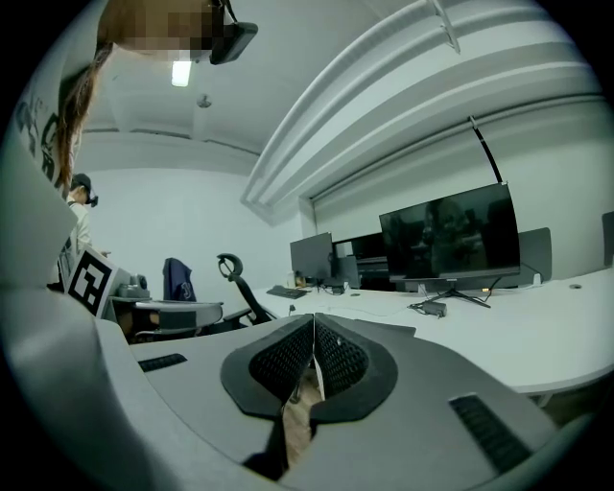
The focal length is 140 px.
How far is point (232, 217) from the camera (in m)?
1.83
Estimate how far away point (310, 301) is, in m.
0.91
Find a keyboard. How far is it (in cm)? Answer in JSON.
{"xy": [278, 291], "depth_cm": 119.2}
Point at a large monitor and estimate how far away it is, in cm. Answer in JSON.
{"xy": [312, 254], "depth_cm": 121.7}
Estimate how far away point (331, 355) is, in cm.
7.8
